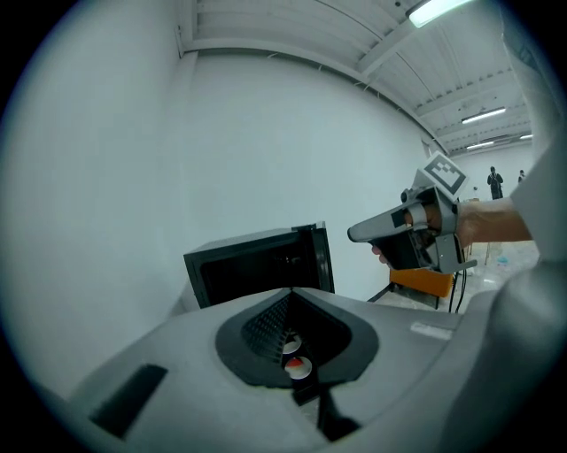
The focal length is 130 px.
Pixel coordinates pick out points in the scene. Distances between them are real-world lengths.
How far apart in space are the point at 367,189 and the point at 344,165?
34.0 centimetres

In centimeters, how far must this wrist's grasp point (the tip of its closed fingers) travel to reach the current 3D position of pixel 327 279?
32.6

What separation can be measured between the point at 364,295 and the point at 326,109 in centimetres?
184.9

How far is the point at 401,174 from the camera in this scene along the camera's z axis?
143.5cm

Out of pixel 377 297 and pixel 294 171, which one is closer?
pixel 294 171

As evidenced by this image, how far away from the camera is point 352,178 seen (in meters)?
1.058

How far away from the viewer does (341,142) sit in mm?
1029

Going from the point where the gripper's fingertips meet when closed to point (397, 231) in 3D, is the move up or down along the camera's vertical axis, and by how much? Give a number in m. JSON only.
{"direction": "up", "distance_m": 0.046}

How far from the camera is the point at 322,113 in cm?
97.2

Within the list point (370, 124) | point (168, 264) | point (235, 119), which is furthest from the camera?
point (370, 124)

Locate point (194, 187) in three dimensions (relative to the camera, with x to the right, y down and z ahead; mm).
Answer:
(-515, -217, 653)

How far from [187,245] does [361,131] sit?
182.1 cm

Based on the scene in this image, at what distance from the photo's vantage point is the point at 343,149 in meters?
1.032

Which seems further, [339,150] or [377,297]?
[377,297]

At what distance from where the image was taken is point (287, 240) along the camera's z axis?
1.329 ft

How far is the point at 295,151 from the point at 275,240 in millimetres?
747

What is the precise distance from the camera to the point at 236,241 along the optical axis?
38.8cm

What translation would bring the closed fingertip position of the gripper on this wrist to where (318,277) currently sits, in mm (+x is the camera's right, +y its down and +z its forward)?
(93, 108, 285)

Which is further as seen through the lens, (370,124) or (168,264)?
(370,124)

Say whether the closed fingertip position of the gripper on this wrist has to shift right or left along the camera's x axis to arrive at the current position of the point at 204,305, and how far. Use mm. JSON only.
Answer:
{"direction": "left", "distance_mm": 236}

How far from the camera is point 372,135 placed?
4.000ft

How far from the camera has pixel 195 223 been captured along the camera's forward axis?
65.6cm

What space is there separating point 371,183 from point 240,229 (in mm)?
1259

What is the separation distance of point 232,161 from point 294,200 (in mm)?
458

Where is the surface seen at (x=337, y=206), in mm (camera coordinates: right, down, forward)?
(395, -147, 990)

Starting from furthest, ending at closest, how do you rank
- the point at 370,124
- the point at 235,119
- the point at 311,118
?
the point at 370,124
the point at 311,118
the point at 235,119

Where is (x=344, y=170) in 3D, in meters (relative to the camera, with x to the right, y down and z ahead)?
(0.488, -0.465, 1.026)
